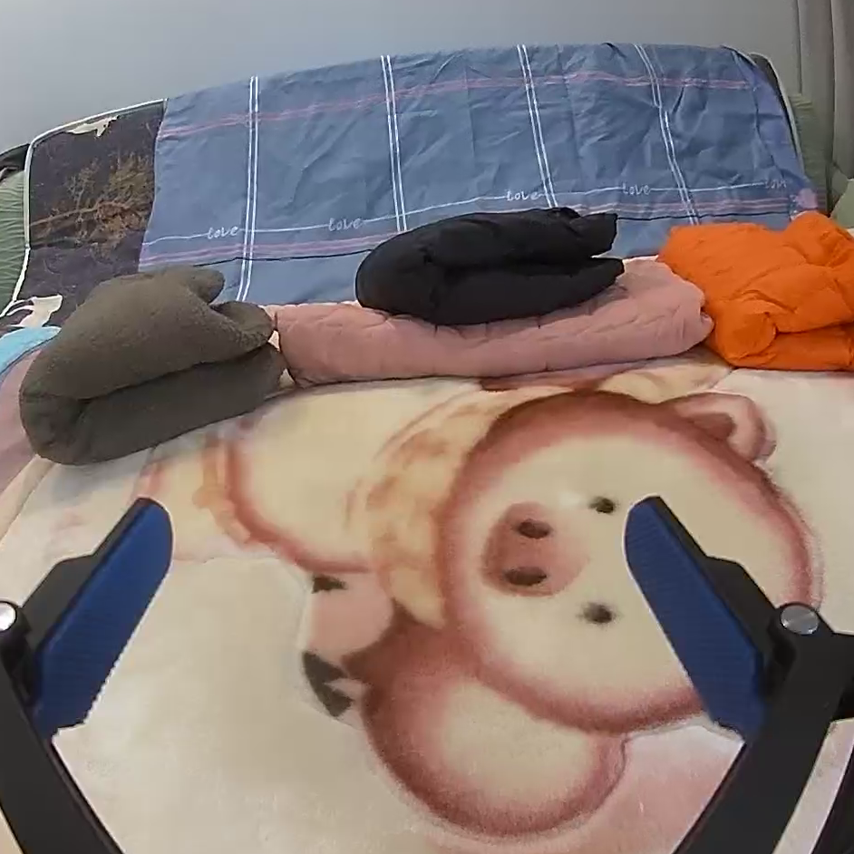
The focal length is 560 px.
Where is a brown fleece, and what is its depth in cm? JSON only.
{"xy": [151, 366], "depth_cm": 46.2}
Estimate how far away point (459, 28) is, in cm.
116.5
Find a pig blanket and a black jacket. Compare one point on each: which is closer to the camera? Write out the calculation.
Pig blanket: pixel (305, 720), depth ≈ 24.1 cm
Black jacket: pixel (487, 266), depth ≈ 50.7 cm
Comparison: 24.1 < 50.7
Closer to the camera: pig blanket
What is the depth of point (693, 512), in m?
0.34
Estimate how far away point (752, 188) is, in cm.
100.3
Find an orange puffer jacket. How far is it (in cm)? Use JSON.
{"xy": [795, 294], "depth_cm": 41.8}
